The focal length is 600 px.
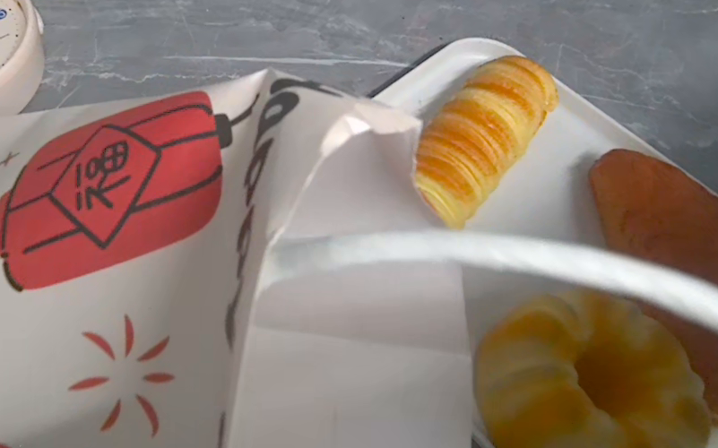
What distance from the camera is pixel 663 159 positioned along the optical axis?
17.12 inches

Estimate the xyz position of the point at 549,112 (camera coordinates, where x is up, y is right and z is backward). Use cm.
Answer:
(7.1, 12.1, -43.3)

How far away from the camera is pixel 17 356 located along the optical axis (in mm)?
133

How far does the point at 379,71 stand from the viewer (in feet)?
1.424

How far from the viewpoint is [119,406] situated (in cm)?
12.5

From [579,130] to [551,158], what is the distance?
0.111 ft

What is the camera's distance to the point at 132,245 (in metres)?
0.142

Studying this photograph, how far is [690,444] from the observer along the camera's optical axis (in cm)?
29.7

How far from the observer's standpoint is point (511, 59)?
420 mm

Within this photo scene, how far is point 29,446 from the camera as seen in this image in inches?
4.86

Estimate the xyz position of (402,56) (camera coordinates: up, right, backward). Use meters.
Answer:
(0.114, 0.028, -0.446)

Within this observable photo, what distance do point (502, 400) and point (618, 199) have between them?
14.1cm

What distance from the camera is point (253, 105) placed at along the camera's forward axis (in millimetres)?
149

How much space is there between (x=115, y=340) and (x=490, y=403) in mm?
222

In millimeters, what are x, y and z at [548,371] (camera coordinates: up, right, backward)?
(-59, 78, -297)

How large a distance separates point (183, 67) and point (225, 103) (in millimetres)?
271

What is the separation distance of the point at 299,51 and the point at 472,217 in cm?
16.2
